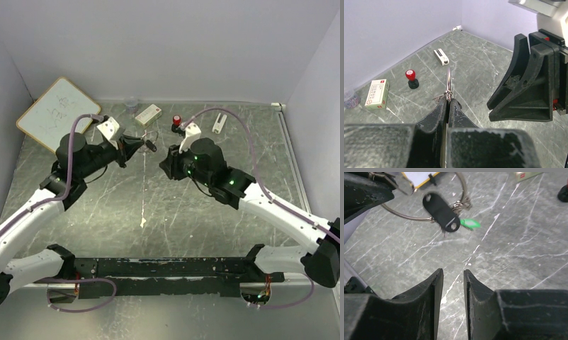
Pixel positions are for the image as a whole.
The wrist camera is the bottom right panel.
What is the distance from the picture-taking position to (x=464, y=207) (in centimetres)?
15.2

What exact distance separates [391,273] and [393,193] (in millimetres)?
348

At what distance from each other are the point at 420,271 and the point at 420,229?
5.97 inches

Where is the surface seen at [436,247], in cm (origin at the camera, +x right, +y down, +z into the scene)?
(-7.2, -2.3, 44.1)

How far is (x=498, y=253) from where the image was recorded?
0.38 metres

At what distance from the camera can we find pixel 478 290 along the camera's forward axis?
0.09 m

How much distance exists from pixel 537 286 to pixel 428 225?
1.224 ft

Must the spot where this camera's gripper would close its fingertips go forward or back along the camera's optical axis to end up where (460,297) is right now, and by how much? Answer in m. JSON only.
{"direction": "forward", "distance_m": 0.224}

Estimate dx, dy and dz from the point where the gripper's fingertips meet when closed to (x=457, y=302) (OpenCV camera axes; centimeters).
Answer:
(0.0, 11.3, 22.2)

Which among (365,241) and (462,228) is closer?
(462,228)

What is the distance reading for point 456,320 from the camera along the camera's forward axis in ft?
1.18

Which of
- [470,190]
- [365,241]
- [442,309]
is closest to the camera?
[442,309]

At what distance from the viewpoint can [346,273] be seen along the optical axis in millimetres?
526

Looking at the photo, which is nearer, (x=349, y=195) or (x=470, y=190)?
(x=349, y=195)

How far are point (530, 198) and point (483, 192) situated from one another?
14.3 cm

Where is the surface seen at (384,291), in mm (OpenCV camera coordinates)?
(-247, 122, 453)

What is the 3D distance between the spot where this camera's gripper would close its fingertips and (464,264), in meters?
0.25

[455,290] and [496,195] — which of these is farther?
[496,195]

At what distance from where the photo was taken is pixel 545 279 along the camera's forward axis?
1.072 ft

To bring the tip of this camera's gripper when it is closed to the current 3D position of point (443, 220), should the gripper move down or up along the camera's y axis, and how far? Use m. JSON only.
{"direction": "up", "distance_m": 0.054}

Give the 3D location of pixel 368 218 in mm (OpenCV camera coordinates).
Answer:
(-385, -159, 584)

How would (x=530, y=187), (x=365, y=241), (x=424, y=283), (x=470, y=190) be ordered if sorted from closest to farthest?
1. (x=424, y=283)
2. (x=530, y=187)
3. (x=470, y=190)
4. (x=365, y=241)

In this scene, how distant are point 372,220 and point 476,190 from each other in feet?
1.46

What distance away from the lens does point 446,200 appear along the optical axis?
19.00 inches

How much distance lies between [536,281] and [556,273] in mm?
49

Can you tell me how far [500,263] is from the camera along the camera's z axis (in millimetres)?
368

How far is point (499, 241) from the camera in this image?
385mm
